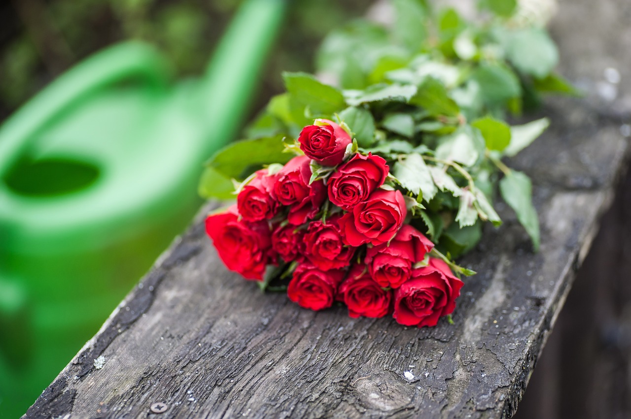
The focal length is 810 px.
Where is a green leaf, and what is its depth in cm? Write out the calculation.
Location: (248, 156)
Opposite edges: (207, 166), (284, 147)
Size in pixels = √((284 − 207)² + (166 − 147)²) = 79 px
Real size ≈ 5.4 cm
Depth = focal length × real size ÷ size in pixels = 810 × 5.4 ÷ 79 = 55.4 cm
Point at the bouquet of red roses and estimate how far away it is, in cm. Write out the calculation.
Location: (336, 233)
Opposite edges: (245, 184), (455, 297)
Size in pixels = √((455 − 245)² + (297 − 184)²) = 238 px
Real size ≈ 15.2 cm
Depth = focal length × real size ÷ size in pixels = 810 × 15.2 ÷ 238 = 51.7 cm
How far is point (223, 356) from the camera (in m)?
0.52
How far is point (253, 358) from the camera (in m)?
0.52
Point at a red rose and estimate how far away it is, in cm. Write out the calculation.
Location: (240, 242)
Opposite edges: (214, 214), (264, 271)
Size in pixels = √((264 − 214)² + (271 − 214)²) = 76 px
Real size ≈ 5.1 cm
Depth = focal length × real size ÷ size in pixels = 810 × 5.1 ÷ 76 = 54.4 cm
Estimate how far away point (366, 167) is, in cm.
50.2
